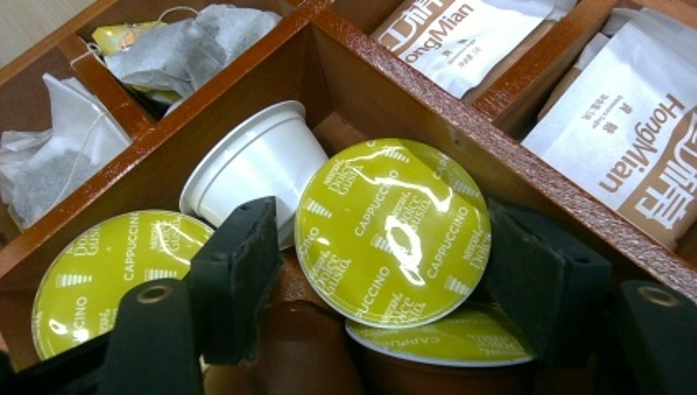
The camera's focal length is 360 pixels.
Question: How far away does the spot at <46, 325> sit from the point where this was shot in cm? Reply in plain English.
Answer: 9.3 cm or so.

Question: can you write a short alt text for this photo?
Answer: gripper fingers over cappuccino capsules in a wooden drinks organizer.

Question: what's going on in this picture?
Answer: a black gripper is reaching into a divided wooden box that holds coffee capsules, tea bags and paper packets.

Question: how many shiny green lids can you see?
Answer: there are three shiny green lids in view.

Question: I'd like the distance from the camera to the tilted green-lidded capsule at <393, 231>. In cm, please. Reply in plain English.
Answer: 9.5 cm from the camera.

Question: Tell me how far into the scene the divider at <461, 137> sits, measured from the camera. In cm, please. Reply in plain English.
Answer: Looks like 9.3 cm.

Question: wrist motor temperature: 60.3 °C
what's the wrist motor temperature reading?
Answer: 60.3 °c

